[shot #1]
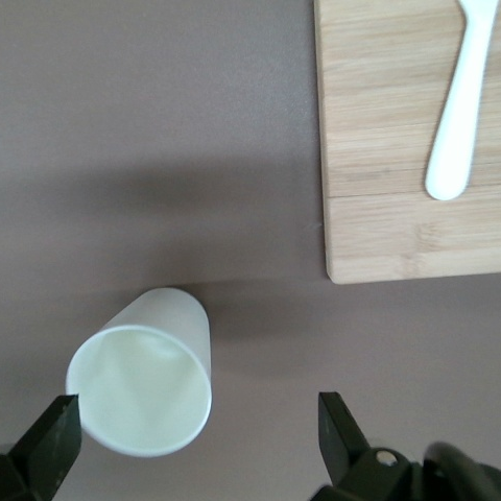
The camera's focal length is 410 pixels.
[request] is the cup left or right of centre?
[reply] left
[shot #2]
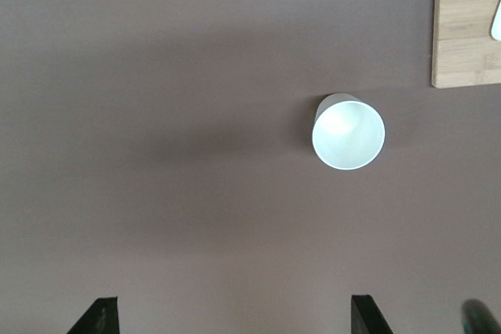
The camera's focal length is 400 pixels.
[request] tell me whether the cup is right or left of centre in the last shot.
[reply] right
